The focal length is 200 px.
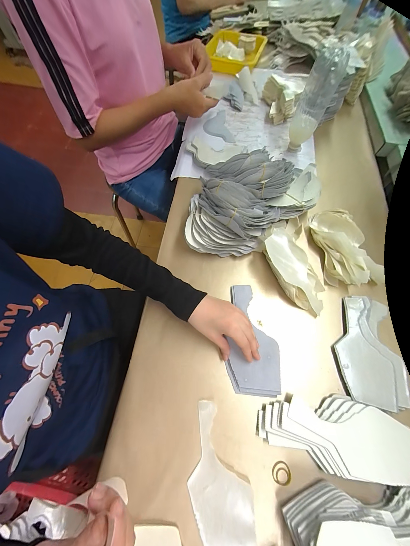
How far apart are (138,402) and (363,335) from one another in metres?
0.405

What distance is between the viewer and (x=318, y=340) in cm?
37.7

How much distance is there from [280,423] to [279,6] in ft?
4.380

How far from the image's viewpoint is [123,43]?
17.32 inches

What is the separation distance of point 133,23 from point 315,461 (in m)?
0.919

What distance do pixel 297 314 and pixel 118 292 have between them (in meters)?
0.419

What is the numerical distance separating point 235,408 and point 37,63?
0.739 metres

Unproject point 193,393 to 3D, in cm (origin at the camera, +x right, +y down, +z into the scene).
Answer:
(-2.0, 20.0, 33.7)

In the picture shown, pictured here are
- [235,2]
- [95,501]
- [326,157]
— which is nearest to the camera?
[95,501]

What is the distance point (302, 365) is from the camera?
36.2 cm

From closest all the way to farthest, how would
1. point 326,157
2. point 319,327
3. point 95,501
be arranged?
point 95,501 → point 319,327 → point 326,157

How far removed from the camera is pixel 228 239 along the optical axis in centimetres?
41.4

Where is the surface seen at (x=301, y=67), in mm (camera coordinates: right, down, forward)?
(320, -676, 667)

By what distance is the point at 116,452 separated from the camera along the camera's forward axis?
11.67 inches

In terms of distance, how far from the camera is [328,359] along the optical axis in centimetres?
36.3

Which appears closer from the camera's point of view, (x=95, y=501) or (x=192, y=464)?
(x=95, y=501)

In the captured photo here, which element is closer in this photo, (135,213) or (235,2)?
(235,2)

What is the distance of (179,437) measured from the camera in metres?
0.311

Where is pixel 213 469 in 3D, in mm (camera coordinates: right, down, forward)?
(12, 288, 296)

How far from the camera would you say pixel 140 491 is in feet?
0.932

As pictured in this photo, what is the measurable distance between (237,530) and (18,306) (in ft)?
1.265

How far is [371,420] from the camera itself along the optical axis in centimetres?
30.7

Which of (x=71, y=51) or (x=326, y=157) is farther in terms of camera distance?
(x=326, y=157)
